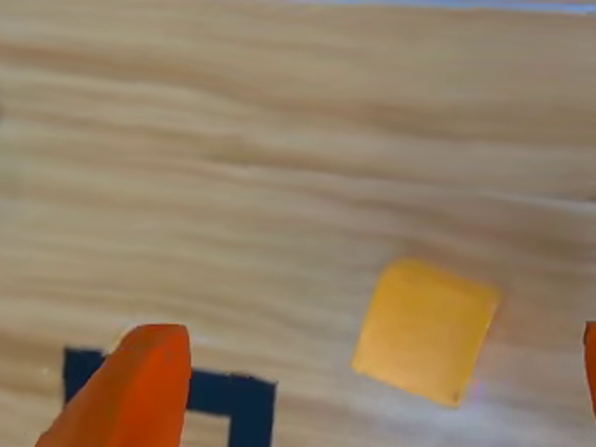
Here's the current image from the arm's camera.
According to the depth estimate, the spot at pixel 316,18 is 27.5 centimeters from the camera.
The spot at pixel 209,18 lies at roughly 29.0 centimeters from the camera.
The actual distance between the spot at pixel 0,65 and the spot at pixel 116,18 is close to 6.0 centimeters.
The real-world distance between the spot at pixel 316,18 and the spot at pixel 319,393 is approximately 14.8 centimeters.
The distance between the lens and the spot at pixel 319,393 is 27.7 centimeters.
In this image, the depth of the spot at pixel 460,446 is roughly 25.9 centimeters.
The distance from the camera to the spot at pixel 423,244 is 26.3 centimeters.
